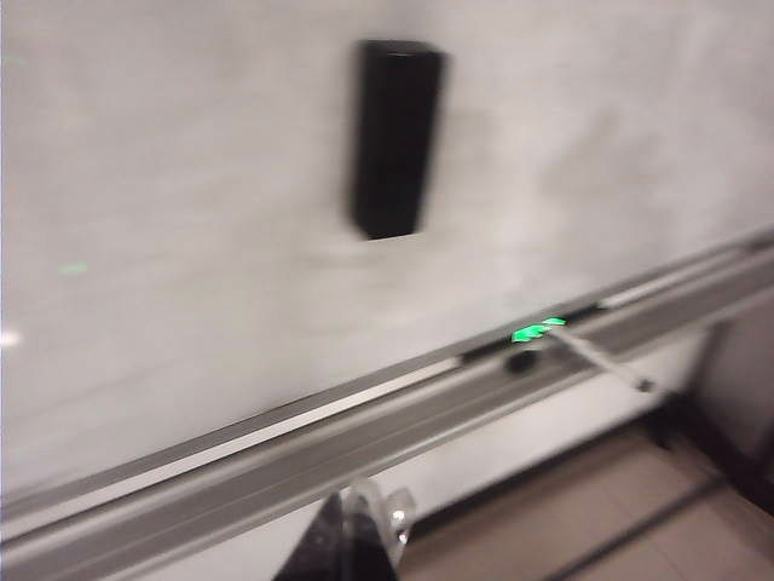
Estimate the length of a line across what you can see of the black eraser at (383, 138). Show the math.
Real size ≈ 5.3 cm
Edge pixels: (353, 137), (434, 142)
Size in pixels = √((434 - 353)² + (142 - 137)²) = 81 px
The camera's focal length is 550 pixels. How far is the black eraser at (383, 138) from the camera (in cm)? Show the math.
Depth = focal length · real size / size in pixels = 550 · 5.3 / 81 = 36.0 cm
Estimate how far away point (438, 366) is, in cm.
55.2
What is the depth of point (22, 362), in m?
0.350
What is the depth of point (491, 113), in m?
0.399
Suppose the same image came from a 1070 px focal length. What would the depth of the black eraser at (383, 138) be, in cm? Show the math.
Depth = focal length · real size / size in pixels = 1070 · 5.3 / 81 = 70.0 cm
